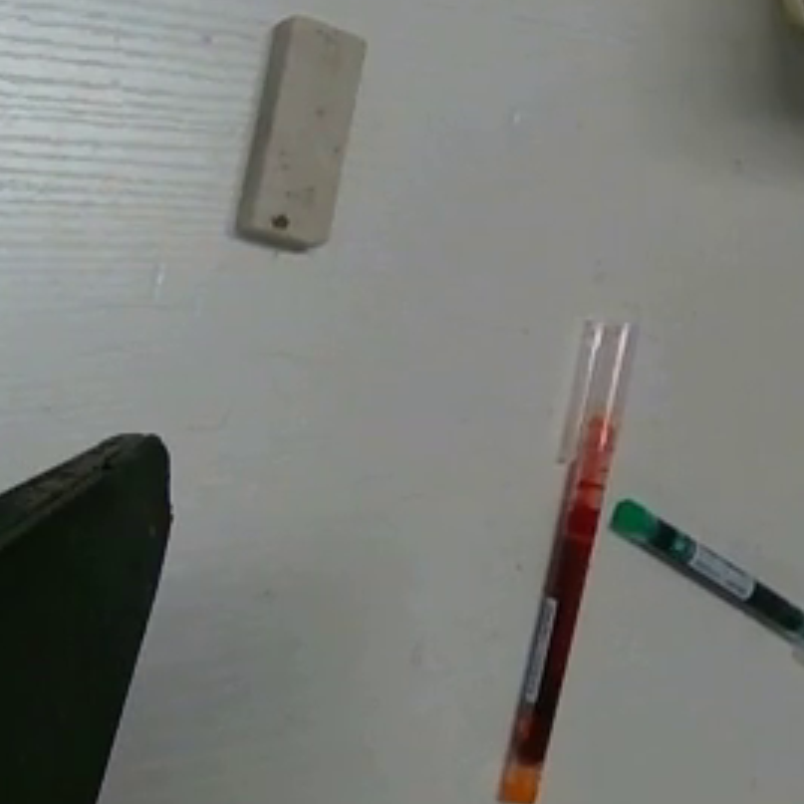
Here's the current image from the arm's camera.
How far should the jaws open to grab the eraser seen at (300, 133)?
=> About 2.3 cm.
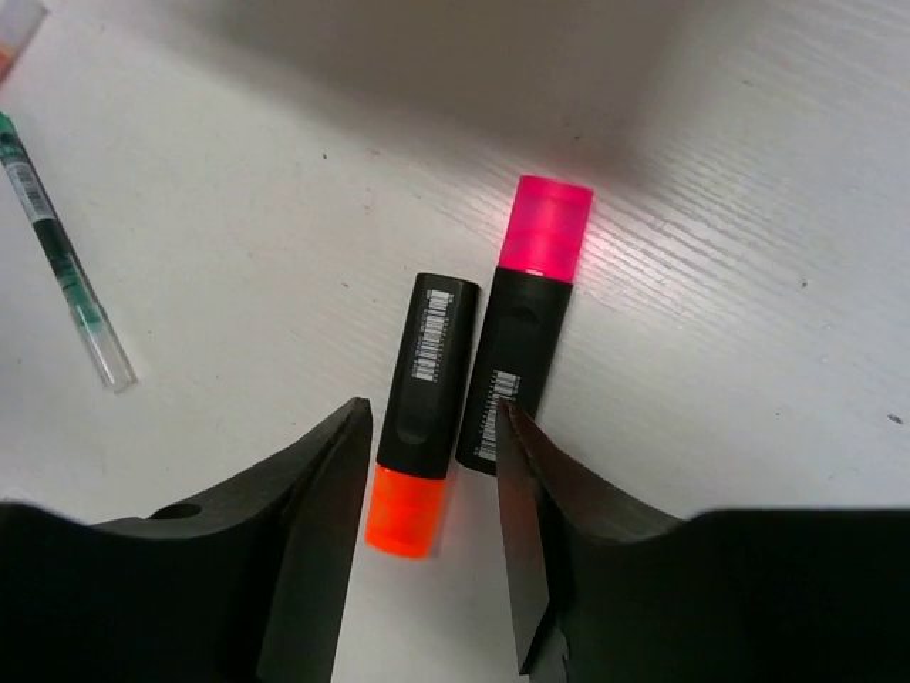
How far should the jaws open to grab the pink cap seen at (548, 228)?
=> About 2.4 cm.
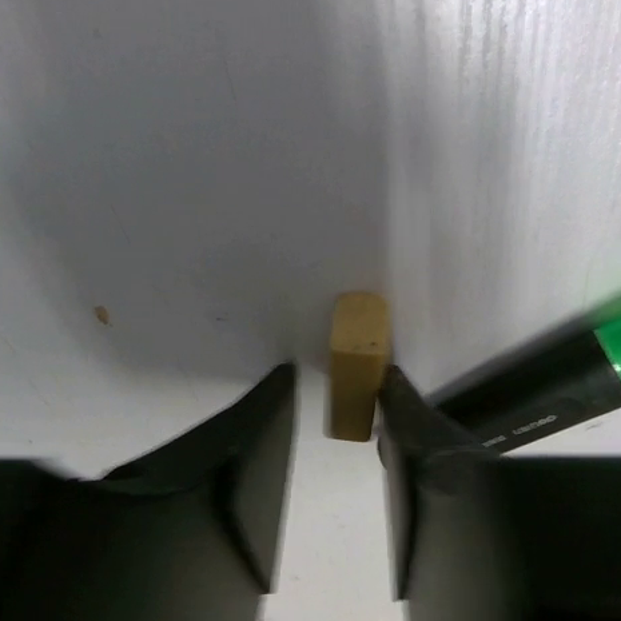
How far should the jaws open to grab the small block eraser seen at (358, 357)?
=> About 1.3 cm.
